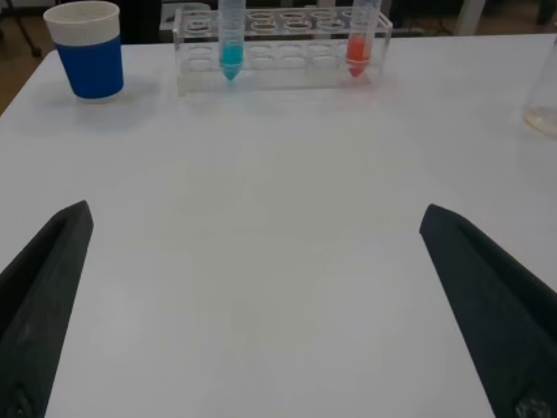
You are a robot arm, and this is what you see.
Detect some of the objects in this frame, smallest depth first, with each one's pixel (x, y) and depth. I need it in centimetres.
- blue and white paper cup: [85, 34], 42.1 cm
- test tube with blue liquid: [230, 18], 45.0 cm
- test tube with red liquid: [356, 52], 48.0 cm
- clear plastic tube rack: [300, 47], 54.5 cm

